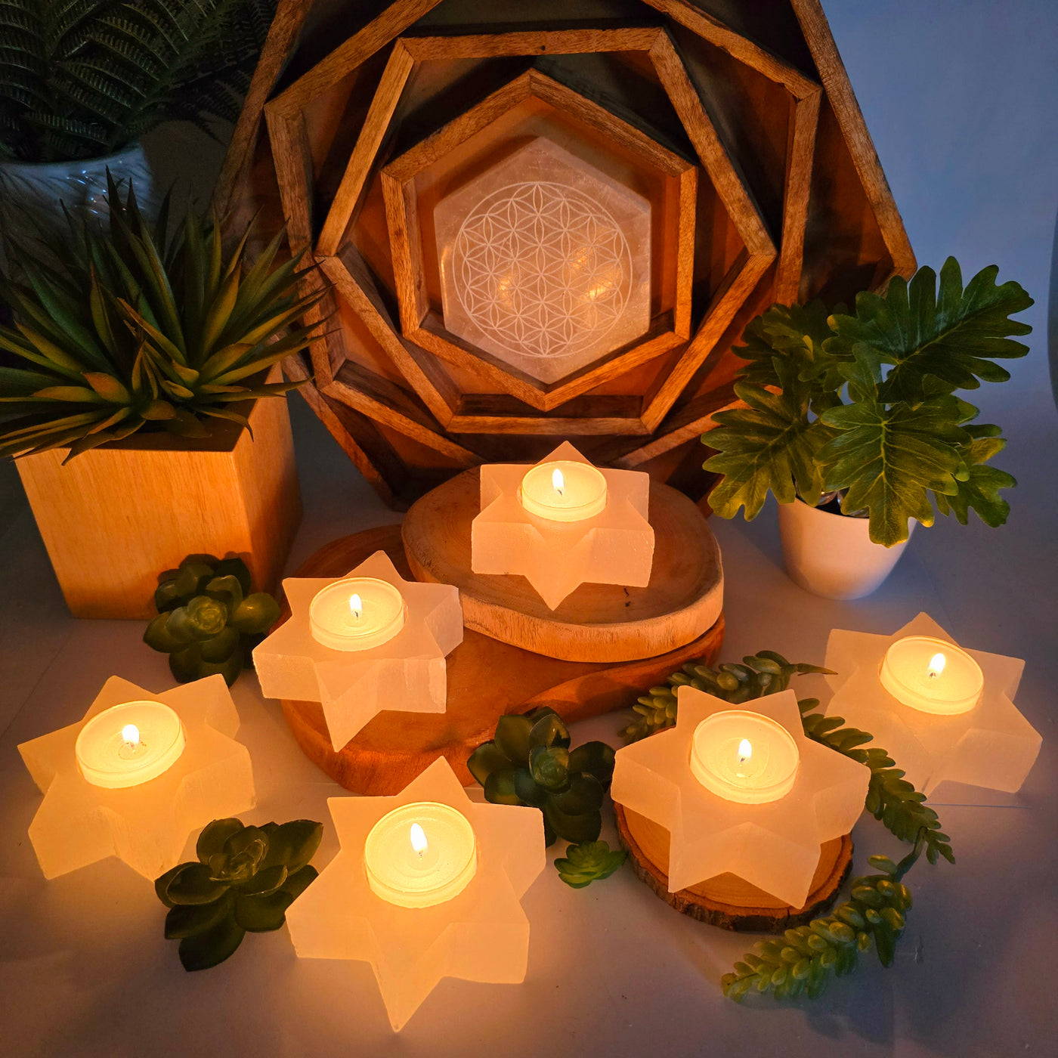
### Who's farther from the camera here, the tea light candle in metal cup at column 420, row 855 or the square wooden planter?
The square wooden planter.

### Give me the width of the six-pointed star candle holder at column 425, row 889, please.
91 millimetres.

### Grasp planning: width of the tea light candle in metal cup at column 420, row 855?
39 millimetres.

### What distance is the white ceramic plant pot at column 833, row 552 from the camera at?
661 millimetres.

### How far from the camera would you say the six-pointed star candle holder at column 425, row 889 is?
493 millimetres.

